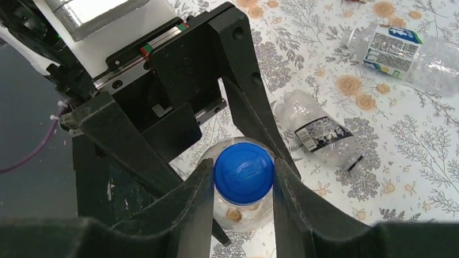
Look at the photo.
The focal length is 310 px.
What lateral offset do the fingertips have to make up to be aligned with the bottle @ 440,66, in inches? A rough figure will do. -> My estimate is 11in right.
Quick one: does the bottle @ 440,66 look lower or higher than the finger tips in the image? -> The bottle @ 440,66 is higher in the image.
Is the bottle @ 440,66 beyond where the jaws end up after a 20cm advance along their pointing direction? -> Yes.
